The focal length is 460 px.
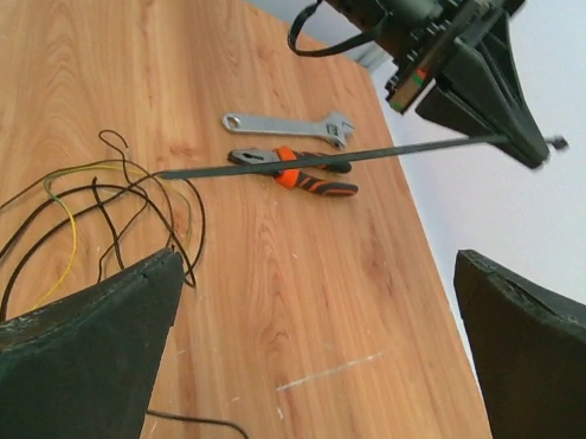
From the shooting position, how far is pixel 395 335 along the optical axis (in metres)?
0.56

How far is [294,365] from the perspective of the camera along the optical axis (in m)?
0.44

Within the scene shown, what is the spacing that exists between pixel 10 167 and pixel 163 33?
26.4 cm

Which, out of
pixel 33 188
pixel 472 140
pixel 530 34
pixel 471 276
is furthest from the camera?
pixel 530 34

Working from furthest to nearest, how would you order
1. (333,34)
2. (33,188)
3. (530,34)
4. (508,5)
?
(333,34)
(530,34)
(33,188)
(508,5)

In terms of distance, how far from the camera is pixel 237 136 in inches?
21.24

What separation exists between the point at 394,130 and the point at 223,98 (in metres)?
0.40

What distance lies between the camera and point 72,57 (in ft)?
1.44

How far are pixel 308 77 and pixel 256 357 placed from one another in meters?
0.46

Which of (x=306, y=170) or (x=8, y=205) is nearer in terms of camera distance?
(x=8, y=205)

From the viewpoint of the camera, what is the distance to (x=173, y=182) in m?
0.45

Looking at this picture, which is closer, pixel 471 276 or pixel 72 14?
pixel 471 276

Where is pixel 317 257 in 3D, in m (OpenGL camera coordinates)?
(0.029, -0.043, -0.536)

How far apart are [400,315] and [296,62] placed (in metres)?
0.41

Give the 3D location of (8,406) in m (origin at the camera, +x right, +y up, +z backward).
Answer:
(-0.042, -0.028, -0.072)

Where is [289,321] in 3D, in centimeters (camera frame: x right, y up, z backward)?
(-0.3, -10.1, -46.3)

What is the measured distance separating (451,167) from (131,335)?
702 millimetres

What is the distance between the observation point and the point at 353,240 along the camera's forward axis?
596mm

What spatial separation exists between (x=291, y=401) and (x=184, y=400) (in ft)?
0.35

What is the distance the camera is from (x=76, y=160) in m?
0.39

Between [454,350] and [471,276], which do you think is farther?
[454,350]

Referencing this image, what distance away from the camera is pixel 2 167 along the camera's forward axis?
1.149 feet

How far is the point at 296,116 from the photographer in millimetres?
643
